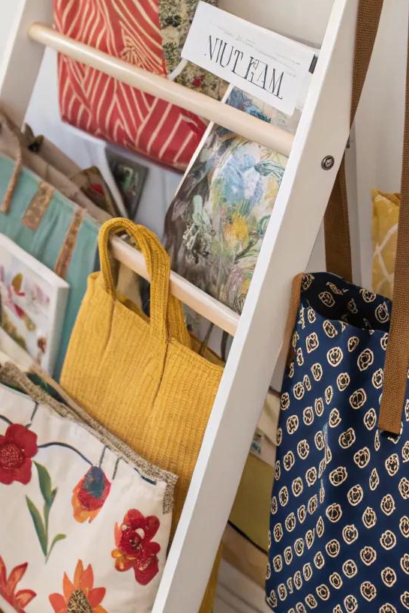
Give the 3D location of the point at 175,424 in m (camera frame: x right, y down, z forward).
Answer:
(-0.03, 0.14, 1.33)

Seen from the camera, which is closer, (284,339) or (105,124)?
(284,339)

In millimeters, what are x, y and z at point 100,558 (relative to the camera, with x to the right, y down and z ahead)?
(-121, 293, 1334)

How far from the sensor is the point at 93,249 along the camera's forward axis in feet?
4.89

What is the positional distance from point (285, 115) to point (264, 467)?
19.9 inches

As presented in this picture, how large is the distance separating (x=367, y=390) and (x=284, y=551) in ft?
0.80

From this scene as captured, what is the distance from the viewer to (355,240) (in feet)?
4.98

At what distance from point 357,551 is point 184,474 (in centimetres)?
23

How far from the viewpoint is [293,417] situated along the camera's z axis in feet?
4.20

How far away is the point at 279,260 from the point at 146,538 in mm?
356

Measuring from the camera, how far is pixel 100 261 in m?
1.41

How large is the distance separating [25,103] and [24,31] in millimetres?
123

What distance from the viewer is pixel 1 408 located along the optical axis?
144cm

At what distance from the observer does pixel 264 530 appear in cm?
157

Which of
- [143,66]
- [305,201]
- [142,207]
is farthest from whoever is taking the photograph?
[142,207]

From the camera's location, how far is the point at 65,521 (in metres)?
1.39

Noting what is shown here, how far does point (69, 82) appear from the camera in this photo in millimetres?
1612

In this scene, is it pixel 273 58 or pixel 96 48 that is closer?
pixel 273 58

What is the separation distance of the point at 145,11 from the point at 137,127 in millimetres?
167

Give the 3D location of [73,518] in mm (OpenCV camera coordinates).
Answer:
(-158, 255, 1379)

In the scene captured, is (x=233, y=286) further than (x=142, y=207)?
No

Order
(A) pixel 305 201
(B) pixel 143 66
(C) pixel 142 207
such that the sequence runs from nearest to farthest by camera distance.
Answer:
(A) pixel 305 201 → (B) pixel 143 66 → (C) pixel 142 207

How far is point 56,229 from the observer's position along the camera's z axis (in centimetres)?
156
